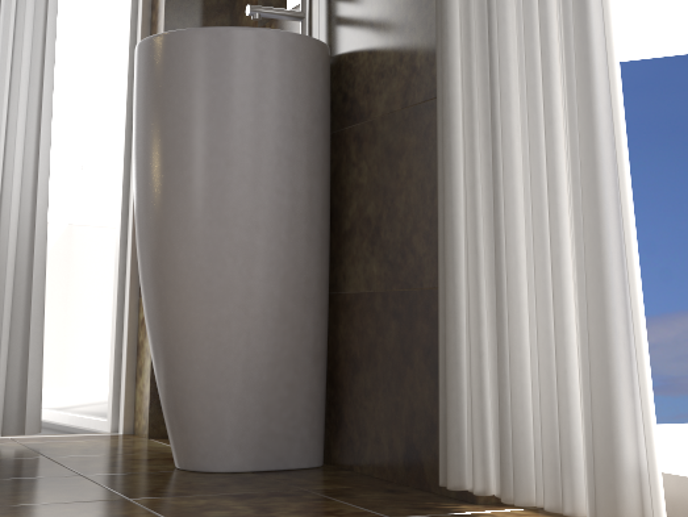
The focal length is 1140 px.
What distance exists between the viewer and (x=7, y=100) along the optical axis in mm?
2983

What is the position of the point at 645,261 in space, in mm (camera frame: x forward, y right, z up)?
(16298, 4126, 13)

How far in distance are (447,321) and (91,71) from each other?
1.98 meters

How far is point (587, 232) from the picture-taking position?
5.61 feet

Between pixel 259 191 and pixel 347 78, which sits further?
pixel 347 78

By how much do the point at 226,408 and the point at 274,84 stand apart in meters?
0.66

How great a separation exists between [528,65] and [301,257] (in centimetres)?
78

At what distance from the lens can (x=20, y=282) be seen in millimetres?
2940

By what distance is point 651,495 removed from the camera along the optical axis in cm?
165

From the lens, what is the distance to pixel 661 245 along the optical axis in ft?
53.1

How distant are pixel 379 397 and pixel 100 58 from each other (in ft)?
5.52

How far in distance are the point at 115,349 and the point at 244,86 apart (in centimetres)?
119

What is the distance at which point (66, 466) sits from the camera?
254 centimetres

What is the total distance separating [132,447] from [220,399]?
0.58 metres

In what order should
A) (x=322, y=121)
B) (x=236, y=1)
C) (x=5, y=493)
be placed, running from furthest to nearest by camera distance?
1. (x=236, y=1)
2. (x=322, y=121)
3. (x=5, y=493)

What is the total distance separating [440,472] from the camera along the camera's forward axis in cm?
208

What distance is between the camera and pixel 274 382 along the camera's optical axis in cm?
246

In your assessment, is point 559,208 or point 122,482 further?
point 122,482

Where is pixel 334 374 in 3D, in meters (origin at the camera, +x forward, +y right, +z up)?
(2.60, -0.02, -0.24)

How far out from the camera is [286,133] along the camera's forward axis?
2419mm

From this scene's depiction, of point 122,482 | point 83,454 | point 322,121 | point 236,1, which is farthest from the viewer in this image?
point 236,1

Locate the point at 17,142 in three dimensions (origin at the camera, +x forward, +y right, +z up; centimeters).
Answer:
(299, -86, 30)

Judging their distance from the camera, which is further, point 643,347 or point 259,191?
point 259,191
